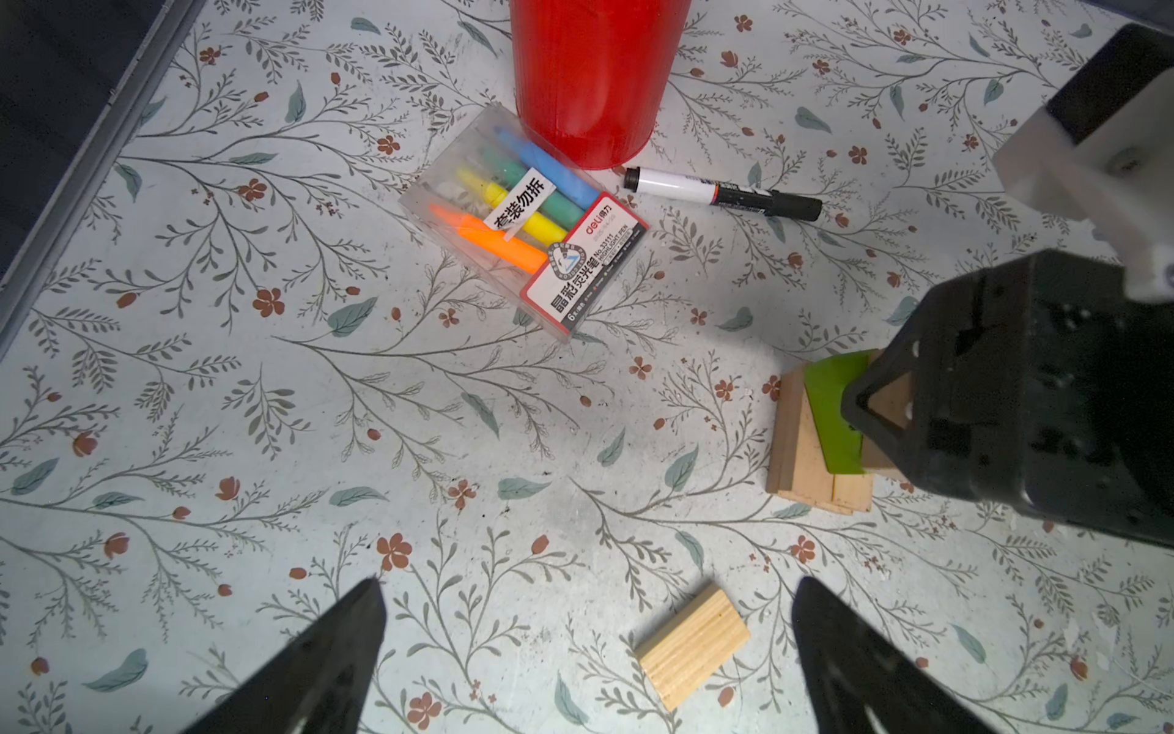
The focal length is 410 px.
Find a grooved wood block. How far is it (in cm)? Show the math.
Pixel: (703, 635)
Endpoints: (651, 682), (735, 609)
Size in pixels = √((735 − 651)² + (682 − 609)²) = 111 px
Real size ≈ 5.9 cm
Depth = focal length × real size ÷ size in pixels = 410 × 5.9 ÷ 111 = 21.8 cm
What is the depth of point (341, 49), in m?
0.30
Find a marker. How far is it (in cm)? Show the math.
Pixel: (642, 179)
Endpoints: (623, 177), (820, 212)
Size in pixels = √((820 − 623)² + (212 − 177)²) = 200 px
Real size ≈ 14.6 cm
Depth = focal length × real size ÷ size in pixels = 410 × 14.6 ÷ 200 = 29.9 cm
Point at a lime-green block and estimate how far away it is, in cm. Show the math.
Pixel: (829, 373)
Endpoints: (832, 473), (837, 355)
Size in pixels = √((837 − 832)² + (473 − 355)²) = 118 px
Real size ≈ 6.2 cm
Depth = focal length × real size ÷ size in pixels = 410 × 6.2 ÷ 118 = 21.5 cm
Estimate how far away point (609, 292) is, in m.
0.29
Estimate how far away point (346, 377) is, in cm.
25.4
